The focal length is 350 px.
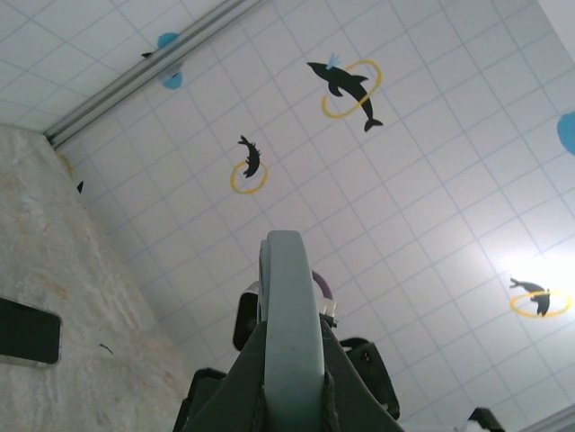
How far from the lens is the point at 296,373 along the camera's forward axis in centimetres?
6.7

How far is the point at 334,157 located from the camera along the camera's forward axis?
0.709 m

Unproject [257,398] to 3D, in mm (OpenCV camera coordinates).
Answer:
(-5, 31, 61)

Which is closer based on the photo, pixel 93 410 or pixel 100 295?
pixel 93 410

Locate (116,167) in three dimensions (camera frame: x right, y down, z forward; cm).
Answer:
(-36.2, -10.6, 74.5)

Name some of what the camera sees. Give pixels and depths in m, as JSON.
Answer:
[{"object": "phone case", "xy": [292, 306], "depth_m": 0.081}]

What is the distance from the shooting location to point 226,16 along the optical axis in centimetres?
67.9

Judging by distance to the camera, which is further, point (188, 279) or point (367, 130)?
point (188, 279)

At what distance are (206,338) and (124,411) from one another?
26.9 centimetres

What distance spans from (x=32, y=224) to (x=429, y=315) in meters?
0.729

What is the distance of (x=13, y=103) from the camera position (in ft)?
1.966

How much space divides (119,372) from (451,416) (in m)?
0.656

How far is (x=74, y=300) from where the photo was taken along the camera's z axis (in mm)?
524

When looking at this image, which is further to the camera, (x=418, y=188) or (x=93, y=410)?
(x=418, y=188)

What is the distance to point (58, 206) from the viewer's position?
60.7 centimetres

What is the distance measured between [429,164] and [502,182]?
14.6 centimetres

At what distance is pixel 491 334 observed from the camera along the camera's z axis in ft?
2.329

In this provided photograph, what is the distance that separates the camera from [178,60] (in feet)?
2.318
